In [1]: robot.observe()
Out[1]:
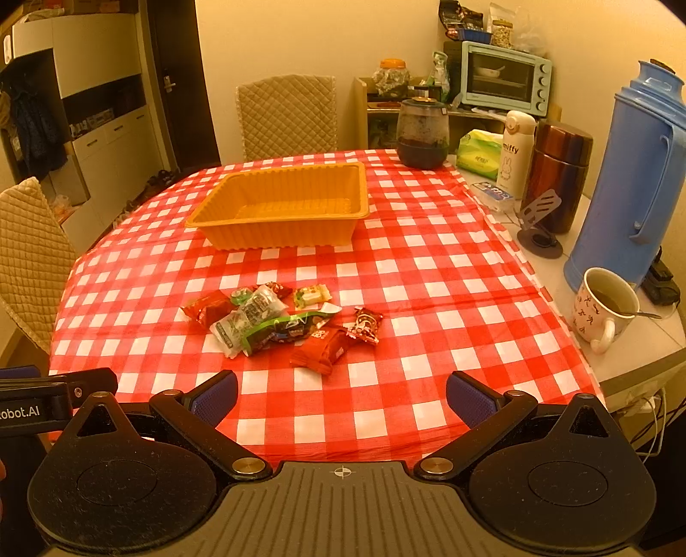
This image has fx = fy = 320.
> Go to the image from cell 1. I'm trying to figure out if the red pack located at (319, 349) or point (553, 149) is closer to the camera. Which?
The red pack located at (319, 349).
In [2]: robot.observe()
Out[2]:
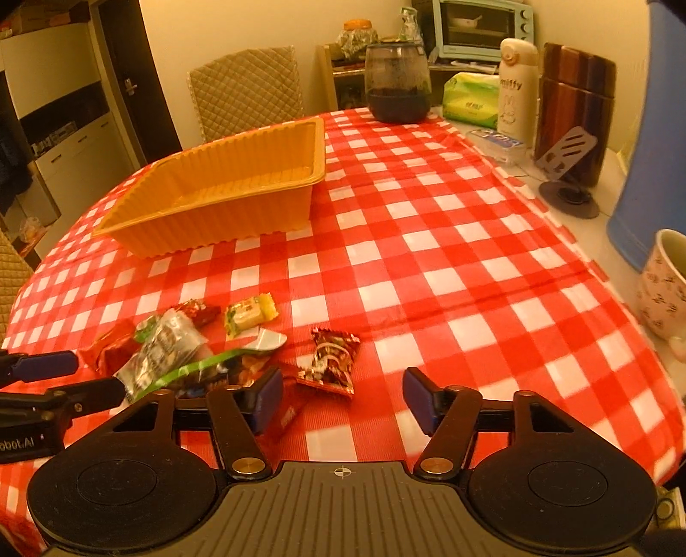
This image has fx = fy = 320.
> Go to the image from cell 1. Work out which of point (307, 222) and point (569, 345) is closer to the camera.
Point (569, 345).
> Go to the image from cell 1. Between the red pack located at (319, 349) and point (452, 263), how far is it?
24.0 centimeters.
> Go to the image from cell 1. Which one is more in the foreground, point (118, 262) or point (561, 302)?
Point (561, 302).
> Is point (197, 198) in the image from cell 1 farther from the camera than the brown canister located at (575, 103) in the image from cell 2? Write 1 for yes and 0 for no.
1
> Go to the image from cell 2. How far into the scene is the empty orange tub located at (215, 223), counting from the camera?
30.0 centimeters.
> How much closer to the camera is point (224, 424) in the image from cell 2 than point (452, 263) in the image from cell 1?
36.5 centimeters.
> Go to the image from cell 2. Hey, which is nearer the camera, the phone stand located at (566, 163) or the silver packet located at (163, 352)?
The silver packet.
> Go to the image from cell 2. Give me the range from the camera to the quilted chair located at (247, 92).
101.8 centimeters.
